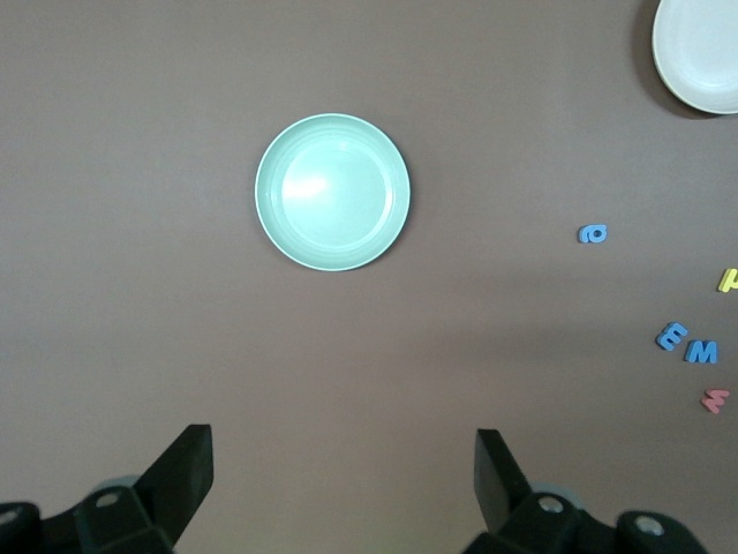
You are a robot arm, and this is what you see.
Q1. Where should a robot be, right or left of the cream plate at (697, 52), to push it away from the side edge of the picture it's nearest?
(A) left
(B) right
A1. B

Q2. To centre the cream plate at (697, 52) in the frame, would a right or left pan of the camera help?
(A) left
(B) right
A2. B

